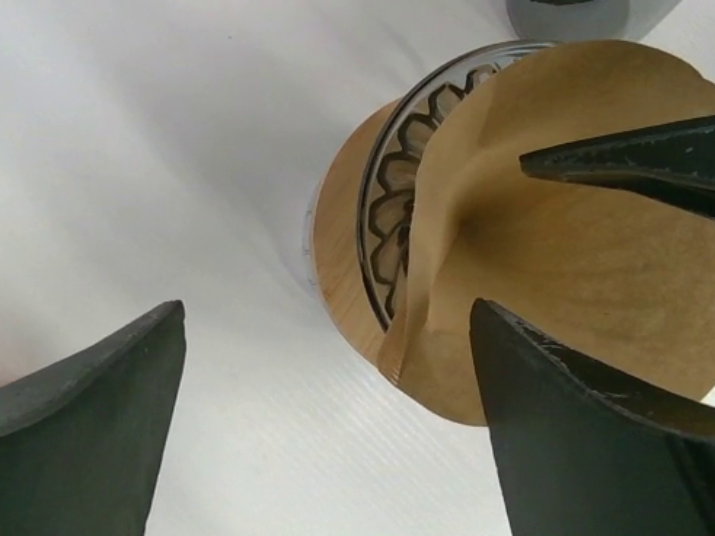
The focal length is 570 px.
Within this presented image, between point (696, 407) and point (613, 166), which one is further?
point (613, 166)

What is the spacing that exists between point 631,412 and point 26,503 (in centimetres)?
8.2

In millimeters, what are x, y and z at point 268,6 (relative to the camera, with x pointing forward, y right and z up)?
(309, -50, 146)

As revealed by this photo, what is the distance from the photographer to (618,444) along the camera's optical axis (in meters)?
0.08

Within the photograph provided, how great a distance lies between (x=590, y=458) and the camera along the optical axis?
85mm

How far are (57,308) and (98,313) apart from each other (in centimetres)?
2.1

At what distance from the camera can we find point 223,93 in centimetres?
30.4

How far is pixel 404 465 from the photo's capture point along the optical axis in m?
0.32

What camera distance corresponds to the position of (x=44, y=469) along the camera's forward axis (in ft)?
0.25

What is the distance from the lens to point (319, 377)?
0.32 meters

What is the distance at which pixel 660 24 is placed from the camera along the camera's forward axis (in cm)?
35.8

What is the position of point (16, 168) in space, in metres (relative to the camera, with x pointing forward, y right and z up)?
(0.284, -0.176, 0.051)

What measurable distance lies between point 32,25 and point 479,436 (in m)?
0.33

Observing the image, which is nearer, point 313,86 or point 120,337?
point 120,337

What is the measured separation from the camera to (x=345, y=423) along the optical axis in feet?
1.04

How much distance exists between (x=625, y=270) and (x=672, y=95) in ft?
0.19

